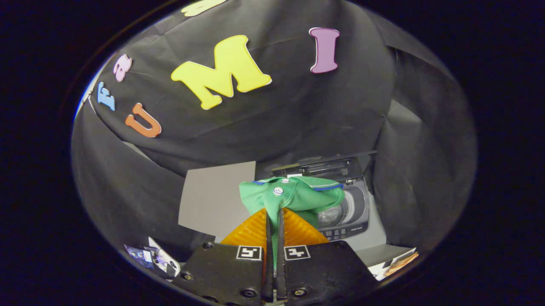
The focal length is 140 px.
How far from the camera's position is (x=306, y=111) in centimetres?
70.6

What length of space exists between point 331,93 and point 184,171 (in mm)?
1325

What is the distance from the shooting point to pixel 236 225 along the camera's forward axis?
35.3 centimetres

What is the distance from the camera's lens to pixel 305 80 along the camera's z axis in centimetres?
50.9

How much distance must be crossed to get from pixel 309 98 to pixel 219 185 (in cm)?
60.7

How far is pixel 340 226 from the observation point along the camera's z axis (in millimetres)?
443

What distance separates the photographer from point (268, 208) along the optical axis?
0.131 metres

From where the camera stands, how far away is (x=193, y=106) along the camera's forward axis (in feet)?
1.736

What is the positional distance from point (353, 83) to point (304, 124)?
1.362 ft

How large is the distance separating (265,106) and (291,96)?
0.458 feet

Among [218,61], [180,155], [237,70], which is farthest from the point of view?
[180,155]

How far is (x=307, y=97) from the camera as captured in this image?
24.26 inches

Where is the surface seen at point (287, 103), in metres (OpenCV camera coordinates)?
(0.053, -0.294, 0.634)

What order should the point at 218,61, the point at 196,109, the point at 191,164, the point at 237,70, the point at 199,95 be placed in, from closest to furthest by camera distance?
the point at 218,61
the point at 237,70
the point at 199,95
the point at 196,109
the point at 191,164

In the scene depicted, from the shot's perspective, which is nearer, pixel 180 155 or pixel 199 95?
pixel 199 95

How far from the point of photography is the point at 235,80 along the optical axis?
17.43 inches

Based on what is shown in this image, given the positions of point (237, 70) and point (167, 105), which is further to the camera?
point (167, 105)

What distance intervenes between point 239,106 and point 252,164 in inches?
13.34

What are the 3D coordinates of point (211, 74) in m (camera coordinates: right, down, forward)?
(-0.244, -0.349, 0.387)

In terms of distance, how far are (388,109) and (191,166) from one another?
151.8 centimetres

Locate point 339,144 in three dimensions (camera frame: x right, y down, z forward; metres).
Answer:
(0.492, -0.093, 0.981)

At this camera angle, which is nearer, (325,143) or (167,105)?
(167,105)

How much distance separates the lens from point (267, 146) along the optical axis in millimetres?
997
